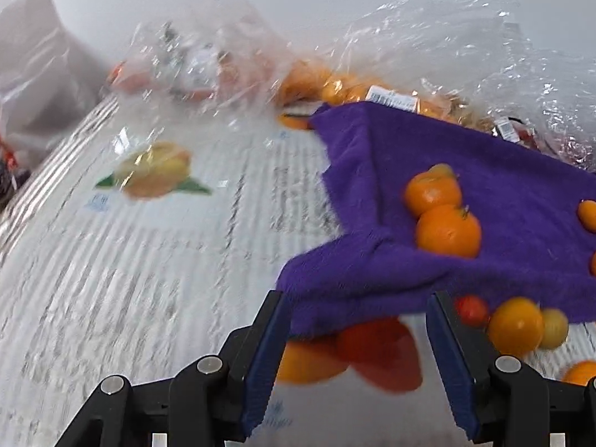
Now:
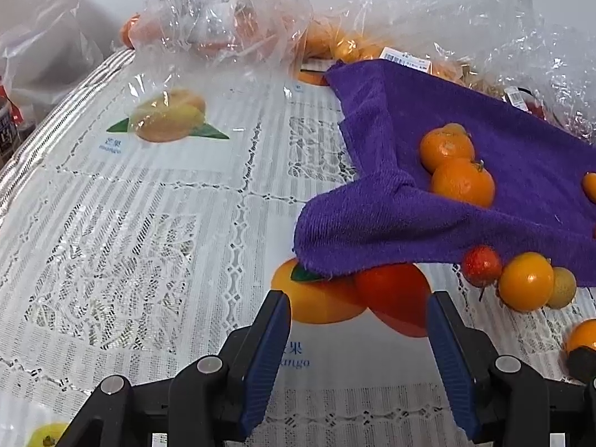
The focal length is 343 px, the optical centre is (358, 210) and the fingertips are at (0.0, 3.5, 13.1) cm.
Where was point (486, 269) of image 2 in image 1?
[473, 318]
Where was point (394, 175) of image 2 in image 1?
[372, 233]
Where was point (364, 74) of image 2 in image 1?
[348, 119]
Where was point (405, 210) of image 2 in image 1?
[384, 269]
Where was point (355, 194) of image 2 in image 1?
[333, 254]
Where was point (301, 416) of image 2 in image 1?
out of view
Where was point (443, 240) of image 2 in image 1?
[426, 293]
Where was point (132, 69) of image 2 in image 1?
[118, 121]
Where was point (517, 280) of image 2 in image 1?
[506, 326]
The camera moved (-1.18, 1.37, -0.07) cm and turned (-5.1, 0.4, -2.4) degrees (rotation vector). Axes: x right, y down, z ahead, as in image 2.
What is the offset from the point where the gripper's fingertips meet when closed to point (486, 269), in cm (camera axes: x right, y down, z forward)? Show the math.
Match in image 1: (473, 318)
Lens distortion: large, but it mostly cancels out here
With the camera's turn undone = (473, 318) rotated by (5.1, -0.4, 2.4) degrees = (464, 290)
Parallax in x = 464 - 486 = -22 px
Pixels from centre = 464 - 358 = 106 px
Depth = (focal length * move right - pixels from centre * move ahead) / parallax = (343 * (-1.18) - 106 * (-0.07)) / (-22) = (-404.74 - (-7.42)) / (-22) = -397.32 / (-22) = 18.1 cm
Right of the camera ~ 7.2 cm
Down from the camera ~ 3.3 cm
Offset = (right, down, depth) - fingertips = (7.2, 3.3, 18.1) - (0.0, 3.5, 13.1) = (7.2, -0.2, 5.0) cm
Between the fingers? no
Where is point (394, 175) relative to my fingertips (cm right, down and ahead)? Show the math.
Match in image 1: (372, 233)
Lens distortion: small
With the camera's turn undone = (372, 233) rotated by (5.1, -0.4, 2.4) degrees = (369, 203)
Parallax in y = 203 - 175 = 28 px
Pixels from centre = 203 - 210 = -7 px
Depth = (focal length * move down - pixels from centre * move ahead) / parallax = (343 * 1.37 - (-7) * (-0.07)) / 28 = (469.91 - 0.49) / 28 = 469.42 / 28 = 16.8 cm
Right of the camera = (x - centre x) * depth / focal length = (394 - 358) * 16.8 / 343 = 1.8 cm
Down from the camera = (y - centre y) * depth / focal length = (175 - 210) * 16.8 / 343 = -1.7 cm
Offset = (right, down, depth) - fingertips = (1.8, -1.7, 16.8) - (0.0, 3.5, 13.1) = (1.8, -5.2, 3.7) cm
Between the fingers? no
